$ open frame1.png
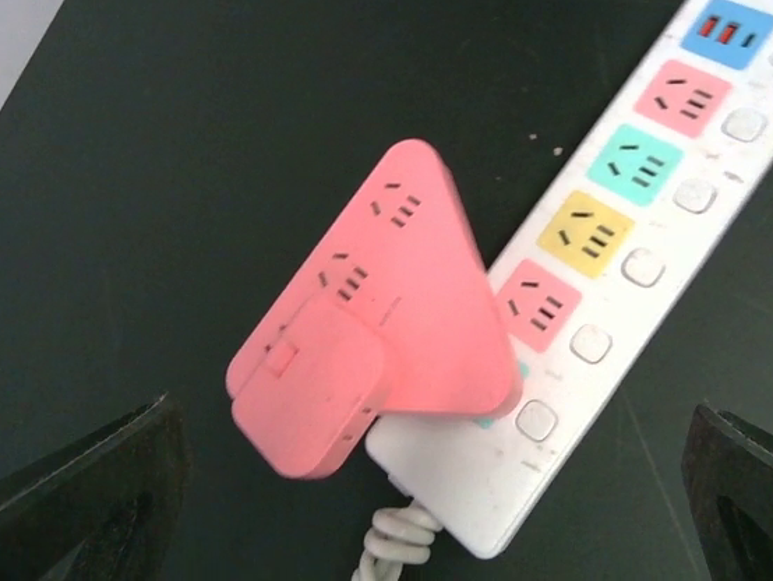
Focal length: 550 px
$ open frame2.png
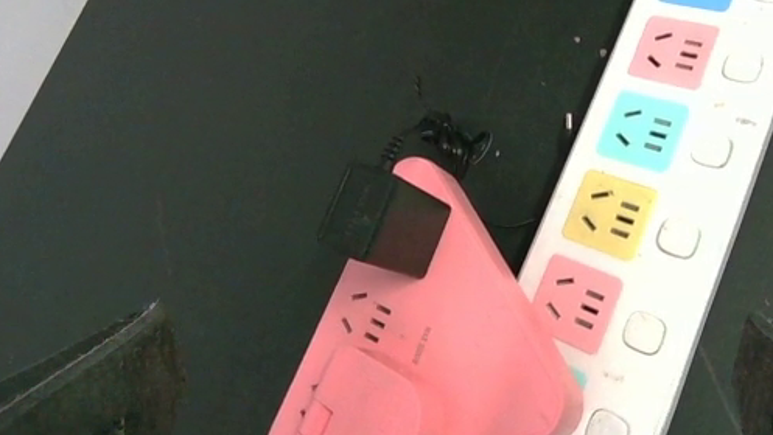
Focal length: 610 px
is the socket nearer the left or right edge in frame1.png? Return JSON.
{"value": "right"}

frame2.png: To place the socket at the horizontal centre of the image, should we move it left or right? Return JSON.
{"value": "left"}

